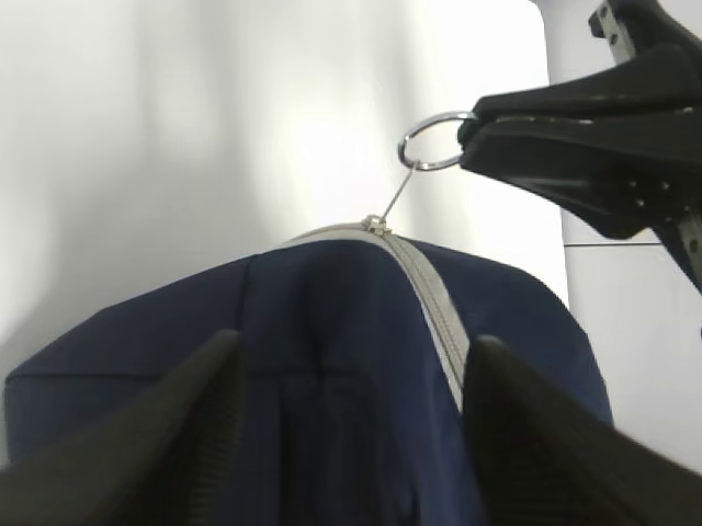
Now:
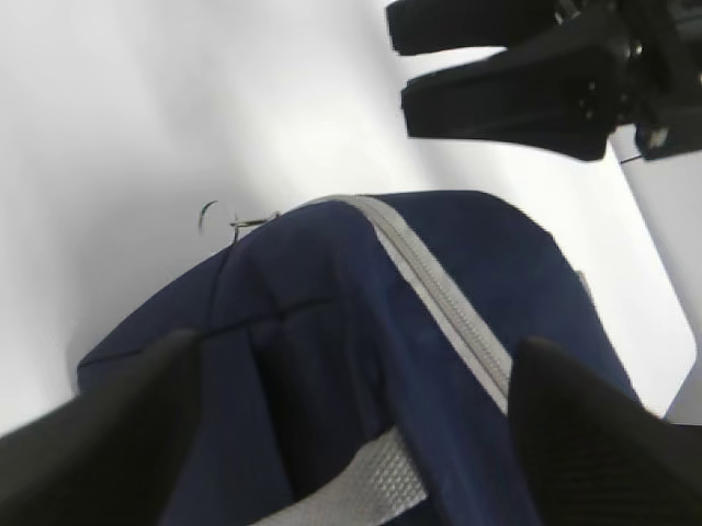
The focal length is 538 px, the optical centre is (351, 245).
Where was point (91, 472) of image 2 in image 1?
on the gripper
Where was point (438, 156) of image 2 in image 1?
[424, 188]
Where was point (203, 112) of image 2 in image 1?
[224, 67]
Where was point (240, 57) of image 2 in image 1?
[275, 25]
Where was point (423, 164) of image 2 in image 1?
[410, 193]
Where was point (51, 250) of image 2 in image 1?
[22, 162]
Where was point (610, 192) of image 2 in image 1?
[550, 269]
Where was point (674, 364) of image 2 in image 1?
hidden
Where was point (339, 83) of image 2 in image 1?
[357, 86]
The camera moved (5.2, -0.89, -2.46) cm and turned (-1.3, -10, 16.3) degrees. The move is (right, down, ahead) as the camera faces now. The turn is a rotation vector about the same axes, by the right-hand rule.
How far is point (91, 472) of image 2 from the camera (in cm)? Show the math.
Match in image 1: it moves with the camera, so can't triangulate
Estimated depth ≈ 7.0 cm
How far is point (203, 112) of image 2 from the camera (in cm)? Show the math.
Match in image 1: (224, 67)
Lens distortion: small
Without the rotation = (224, 67) rotated by (1.3, 10, -16.3) degrees = (273, 88)
Parallax in x = 273 − 203 = 70 px
Pixels from centre = 273 − 351 = -78 px
Depth = (focal length × move right − pixels from centre × move ahead) / parallax = (538 × 5.2 − (-78) × (-2.46)) / 70 = (2797.6 − 191.88) / 70 = 2605.72 / 70 = 37.2 cm
